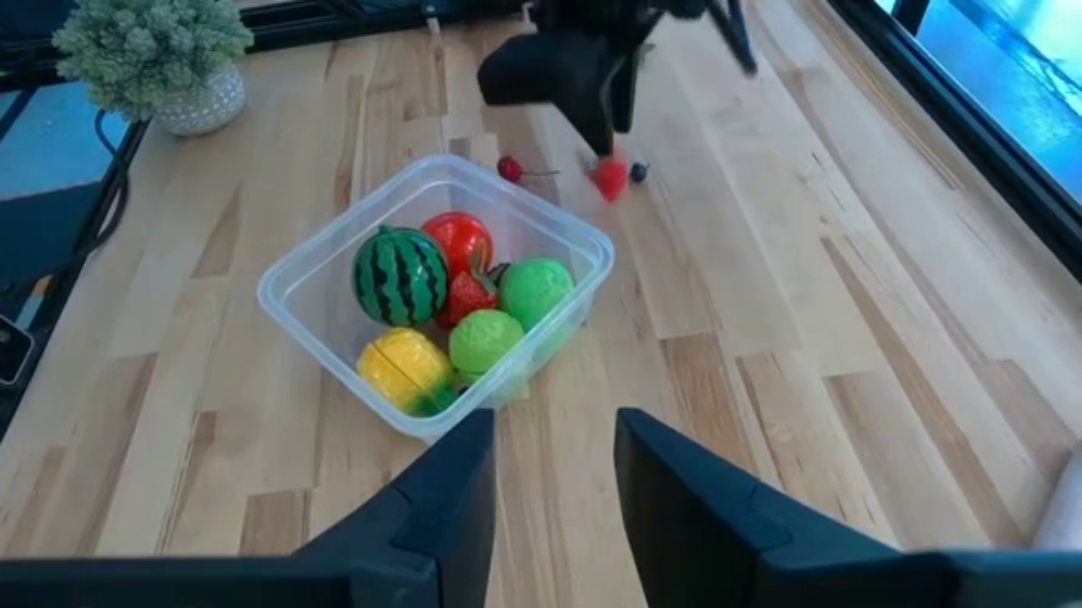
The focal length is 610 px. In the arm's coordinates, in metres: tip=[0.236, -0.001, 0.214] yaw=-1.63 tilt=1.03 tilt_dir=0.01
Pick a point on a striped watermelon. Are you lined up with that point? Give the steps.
Striped watermelon: pixel (400, 275)
Going straight down, the gripper lands: below the image
Offset right in the image ≈ -0.098 m
Offset up in the image ≈ 0.204 m
Image right, in the arm's axes = (cos(yaw), sin(yaw)) = (cos(-1.63), sin(-1.63)) = (-0.059, -0.998)
Image up, in the arm's axes = (-sin(yaw), cos(yaw)) = (0.998, -0.059)
Move = offset right × image right + offset up × image up = -0.098 × (-0.059, -0.998) + 0.204 × (0.998, -0.059) = (0.209, 0.086) m
Goal = tip + move = (0.236, -0.001) + (0.209, 0.086) = (0.445, 0.085) m
Length of the move = √(0.209² + 0.086²) = 0.226 m
Lined up (within 0.02 m)? 0.226 ≥ 0.02, so no
